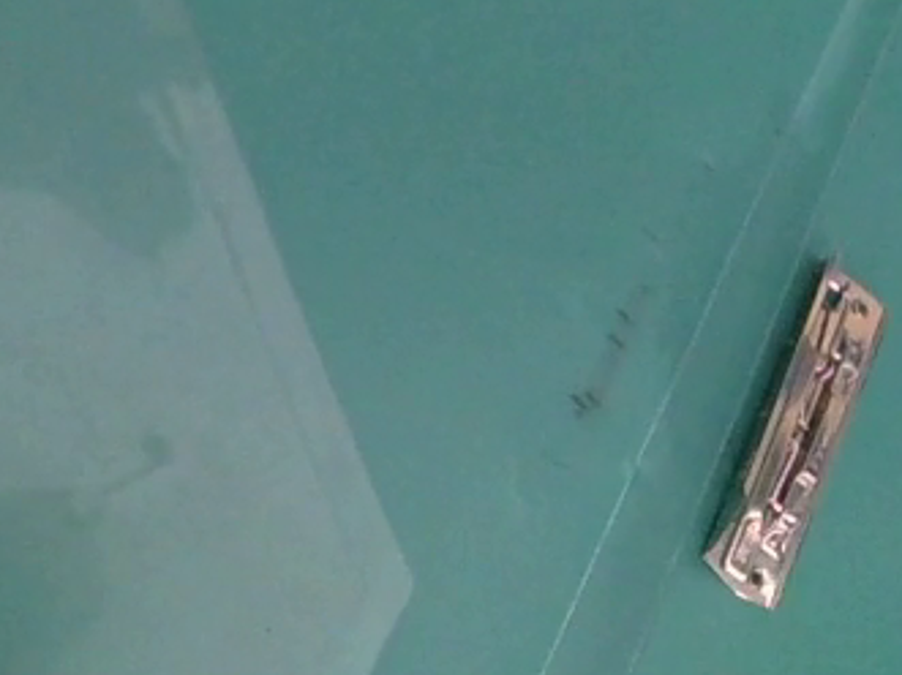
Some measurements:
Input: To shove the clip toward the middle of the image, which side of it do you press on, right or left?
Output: right
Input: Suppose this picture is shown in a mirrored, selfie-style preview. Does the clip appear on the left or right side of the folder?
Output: left
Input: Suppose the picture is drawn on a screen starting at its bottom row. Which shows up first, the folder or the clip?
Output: the clip
